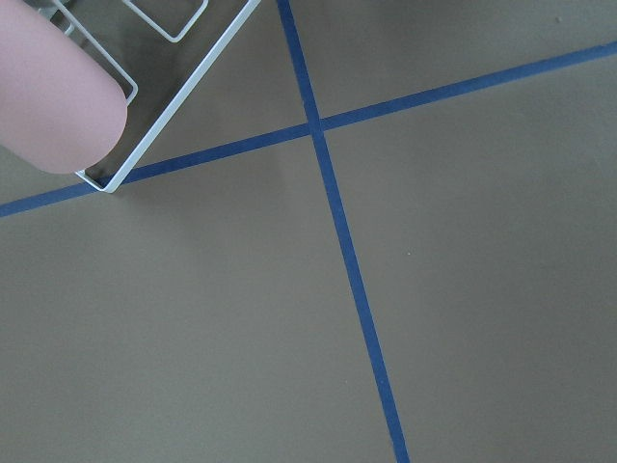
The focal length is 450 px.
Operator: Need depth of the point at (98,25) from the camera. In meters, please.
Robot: 0.362 m
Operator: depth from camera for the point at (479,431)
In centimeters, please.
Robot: 34.9 cm
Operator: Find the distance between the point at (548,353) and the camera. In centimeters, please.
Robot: 34.8 cm
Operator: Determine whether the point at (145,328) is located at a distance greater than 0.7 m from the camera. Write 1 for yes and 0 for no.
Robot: 0
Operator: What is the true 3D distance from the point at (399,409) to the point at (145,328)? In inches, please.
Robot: 8.3 in
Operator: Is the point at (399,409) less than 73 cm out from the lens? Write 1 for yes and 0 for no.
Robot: 1
